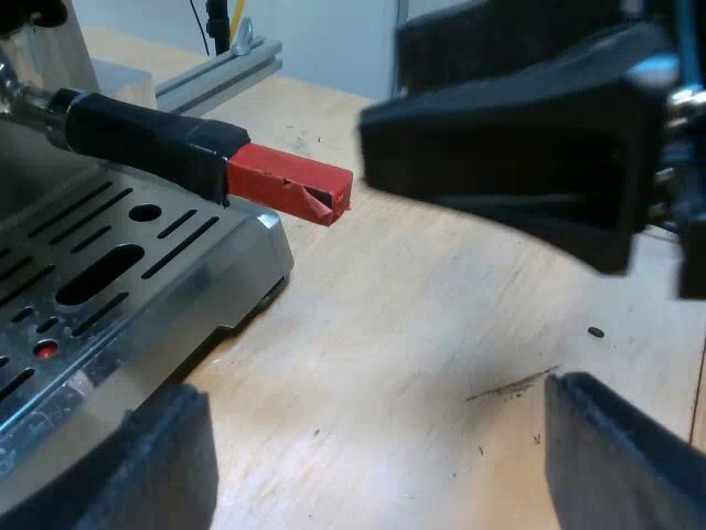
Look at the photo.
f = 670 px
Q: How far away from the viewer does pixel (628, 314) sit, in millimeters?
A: about 435 mm
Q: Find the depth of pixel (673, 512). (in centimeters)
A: about 7.5 cm
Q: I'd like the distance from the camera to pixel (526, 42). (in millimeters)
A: about 196 mm
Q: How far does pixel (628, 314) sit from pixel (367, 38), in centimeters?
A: about 95.2 cm
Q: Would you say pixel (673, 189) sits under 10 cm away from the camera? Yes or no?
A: no
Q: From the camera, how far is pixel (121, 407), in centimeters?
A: about 31.3 cm
